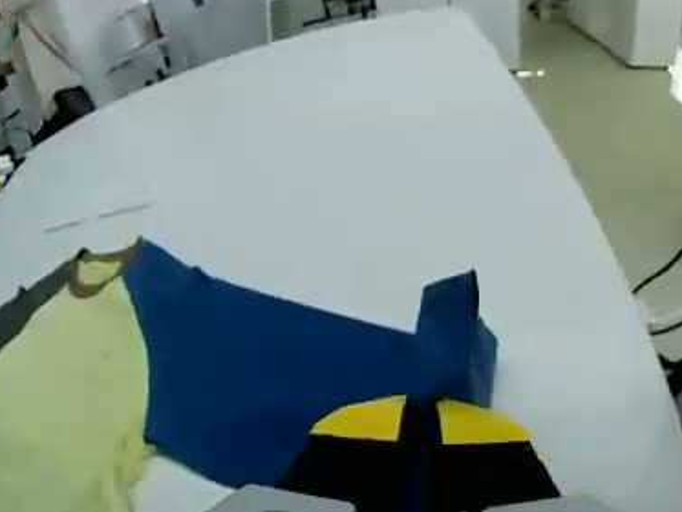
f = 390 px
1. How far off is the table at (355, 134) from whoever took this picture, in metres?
0.402
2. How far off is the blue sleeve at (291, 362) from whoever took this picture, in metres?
0.234
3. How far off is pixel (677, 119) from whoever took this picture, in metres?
1.330
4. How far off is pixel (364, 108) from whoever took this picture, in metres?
0.442
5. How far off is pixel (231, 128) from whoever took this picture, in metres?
0.514
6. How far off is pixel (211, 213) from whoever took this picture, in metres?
0.379
